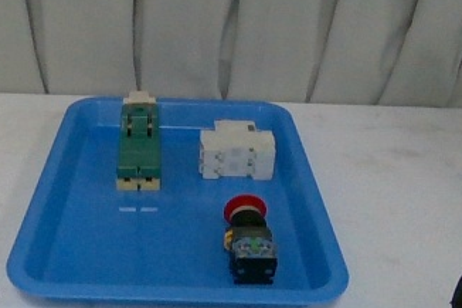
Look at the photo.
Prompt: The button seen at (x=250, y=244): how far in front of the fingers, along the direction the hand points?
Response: 28.0 cm.

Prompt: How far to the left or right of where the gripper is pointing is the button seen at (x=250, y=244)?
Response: 6.1 cm to the right.

